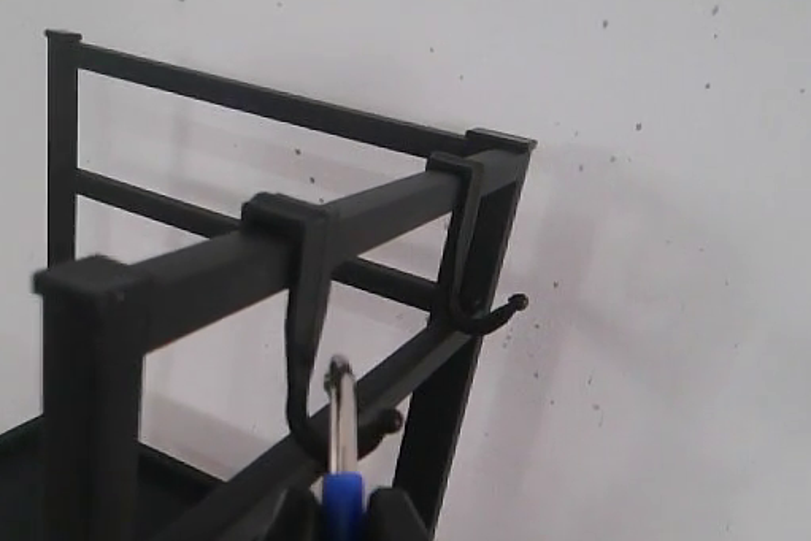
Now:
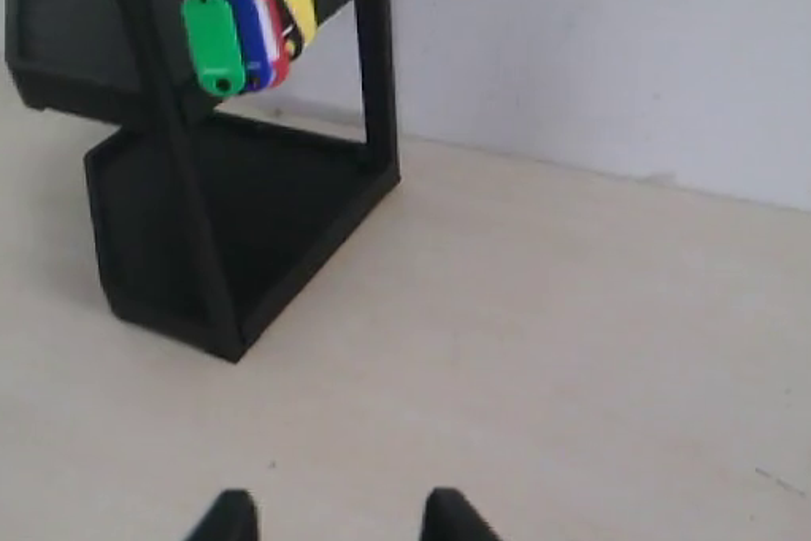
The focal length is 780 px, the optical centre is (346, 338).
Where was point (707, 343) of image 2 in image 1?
out of view
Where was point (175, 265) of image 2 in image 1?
out of view
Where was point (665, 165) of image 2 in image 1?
out of view
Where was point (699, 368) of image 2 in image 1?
out of view
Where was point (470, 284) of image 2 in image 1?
out of view
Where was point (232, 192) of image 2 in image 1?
out of view
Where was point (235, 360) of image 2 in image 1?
out of view
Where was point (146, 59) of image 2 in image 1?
out of view
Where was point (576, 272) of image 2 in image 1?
out of view
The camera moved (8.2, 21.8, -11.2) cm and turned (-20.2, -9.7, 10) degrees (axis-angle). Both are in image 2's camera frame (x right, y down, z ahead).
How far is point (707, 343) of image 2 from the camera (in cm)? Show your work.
In image 1: out of view, so can't triangulate
Estimated depth ≈ 46.6 cm
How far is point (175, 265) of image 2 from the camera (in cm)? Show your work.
In image 1: out of view, so can't triangulate
Estimated depth ≈ 55.4 cm
